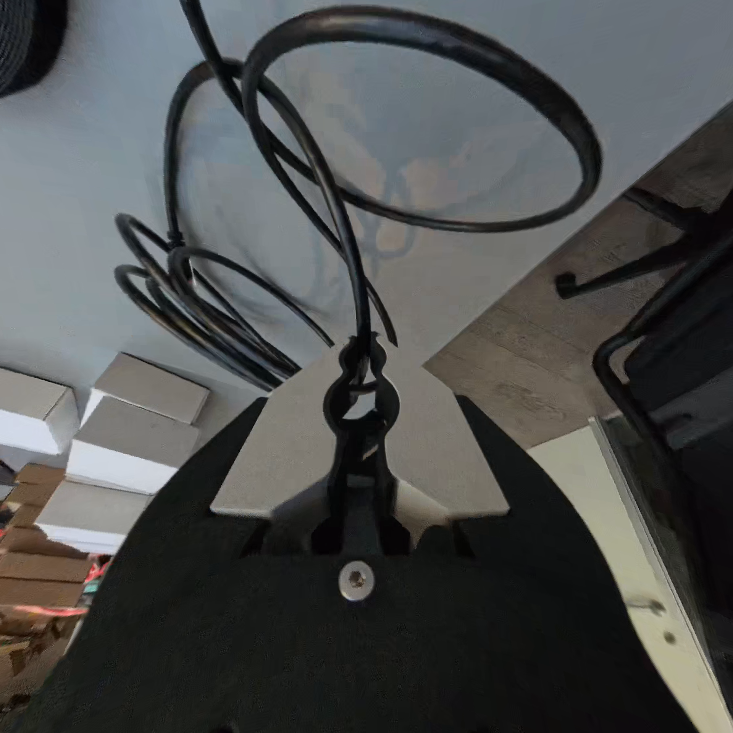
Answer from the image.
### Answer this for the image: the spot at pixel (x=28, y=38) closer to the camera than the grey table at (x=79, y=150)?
yep

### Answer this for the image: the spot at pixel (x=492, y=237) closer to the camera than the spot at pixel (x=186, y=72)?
nope

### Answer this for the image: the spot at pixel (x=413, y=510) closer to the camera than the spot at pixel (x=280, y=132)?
yep

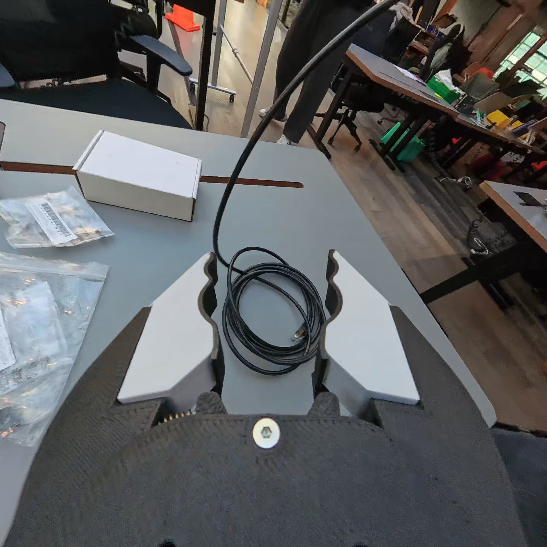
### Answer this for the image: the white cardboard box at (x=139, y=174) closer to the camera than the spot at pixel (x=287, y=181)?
yep

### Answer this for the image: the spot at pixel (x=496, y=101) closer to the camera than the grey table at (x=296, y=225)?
nope

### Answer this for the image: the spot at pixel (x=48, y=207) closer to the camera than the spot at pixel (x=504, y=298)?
yep

